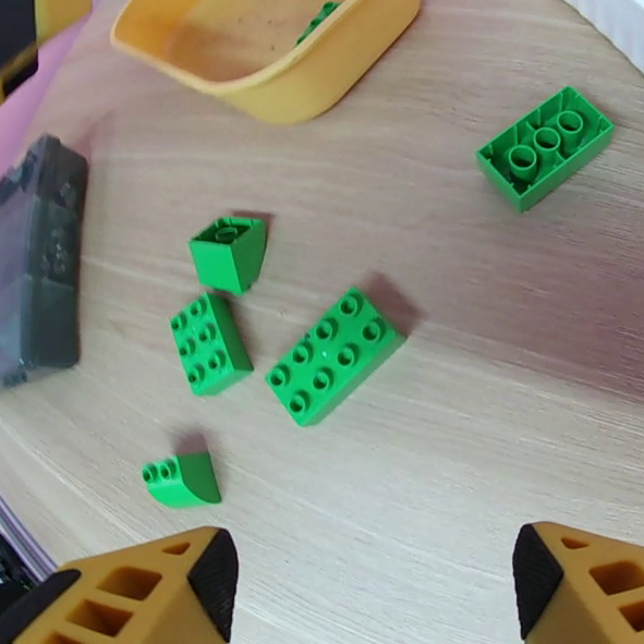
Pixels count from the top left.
[request] how much to nudge the hand left or right for the yellow bin at (225, 37)
Report lengths in mm. A rough figure will do.
[reply] 115 millimetres to the left
[request] how much to nudge the hand left or right for the white container at (621, 10)
Report lengths in mm. A rough figure will do.
[reply] 123 millimetres to the right
[request] What advance is still needed to bring the fingertips level with the yellow bin at (225, 37), in mm? A rough figure will do.
[reply] approximately 308 millimetres
[request] Based on the hand-eye camera, up or down to aim at the white container at (621, 10)?
[reply] up
[request] In the picture from the camera on the wrist, what's the up/down difference between the yellow bin at (225, 37) and the gripper's direction line, in mm? A rough figure will do.
[reply] 152 millimetres up
